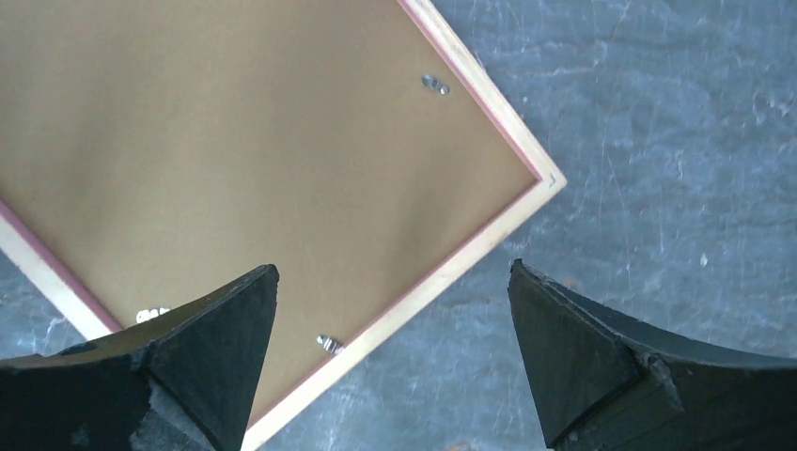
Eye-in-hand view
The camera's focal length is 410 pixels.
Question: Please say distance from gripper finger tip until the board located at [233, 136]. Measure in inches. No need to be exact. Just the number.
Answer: 8

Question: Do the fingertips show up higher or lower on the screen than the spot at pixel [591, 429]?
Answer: higher

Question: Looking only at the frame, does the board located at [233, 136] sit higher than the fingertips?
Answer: yes

